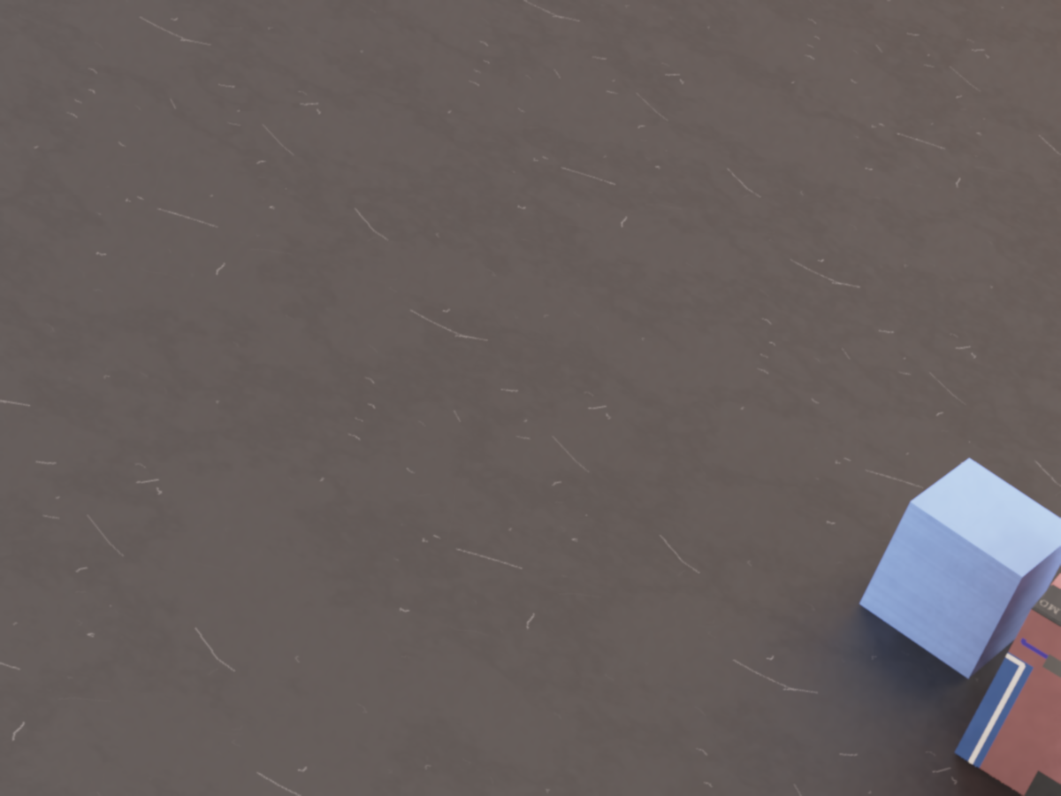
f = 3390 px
Need depth of the cube located at (965, 567) from the camera. Roughly is fine.
Answer:
1.3m
how far away is the surface at (1038, 117) from the camera in this shot
Roughly is fine.
Answer:
1.7m
Please report the distance between the lens and the surface at (877, 596). Roughly is fine.
Answer:
1.3m
Distance of the surface at (969, 526) from the lens? Roughly is fine.
Answer:
1.3m
Which is at less depth: the surface at (872, 264) or the surface at (939, 652)?
Answer:
the surface at (939, 652)
